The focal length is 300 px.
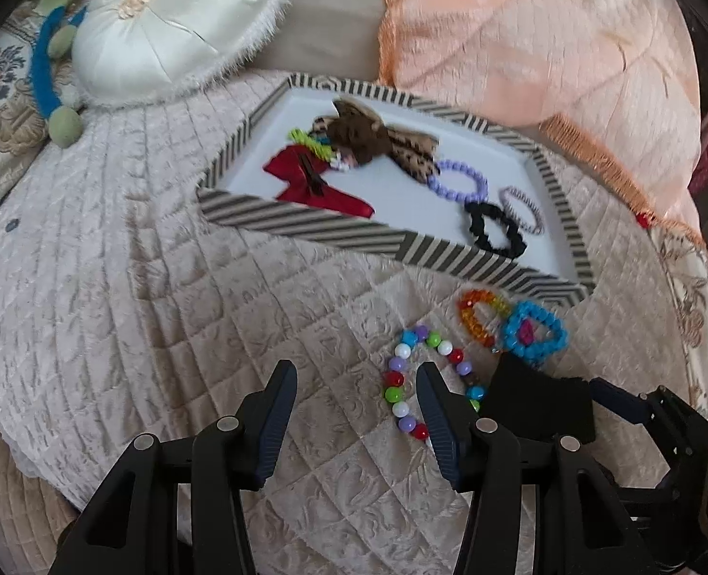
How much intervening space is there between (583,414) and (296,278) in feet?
0.73

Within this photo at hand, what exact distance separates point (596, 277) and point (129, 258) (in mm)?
462

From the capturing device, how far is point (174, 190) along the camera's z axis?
21.7 centimetres

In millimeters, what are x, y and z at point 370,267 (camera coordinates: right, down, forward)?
(11, -14, 208)

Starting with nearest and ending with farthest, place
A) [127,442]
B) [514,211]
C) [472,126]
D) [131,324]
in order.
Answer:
1. [127,442]
2. [131,324]
3. [514,211]
4. [472,126]

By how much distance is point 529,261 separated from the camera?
0.788ft

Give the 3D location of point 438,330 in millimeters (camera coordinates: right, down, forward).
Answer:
(57, 29, 191)

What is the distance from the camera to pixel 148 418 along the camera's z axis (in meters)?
0.13

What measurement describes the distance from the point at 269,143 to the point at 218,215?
4.31 inches

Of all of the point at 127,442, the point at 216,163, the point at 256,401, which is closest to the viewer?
the point at 256,401

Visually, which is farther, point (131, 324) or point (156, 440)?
point (131, 324)

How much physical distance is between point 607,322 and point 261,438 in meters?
0.34

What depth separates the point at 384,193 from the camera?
0.24 metres

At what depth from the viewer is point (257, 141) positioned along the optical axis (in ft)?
0.83

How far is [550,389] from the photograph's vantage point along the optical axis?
0.477 feet

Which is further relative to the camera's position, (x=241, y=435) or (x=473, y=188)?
(x=473, y=188)

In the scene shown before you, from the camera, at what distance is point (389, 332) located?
0.603 feet

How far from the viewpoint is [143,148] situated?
0.24 metres

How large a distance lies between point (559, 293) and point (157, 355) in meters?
0.30

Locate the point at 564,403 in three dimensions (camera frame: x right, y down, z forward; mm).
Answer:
(135, 73, 143)

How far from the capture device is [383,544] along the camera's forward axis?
0.396 feet

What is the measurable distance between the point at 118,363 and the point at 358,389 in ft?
0.50

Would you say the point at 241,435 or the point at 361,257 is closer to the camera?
the point at 241,435
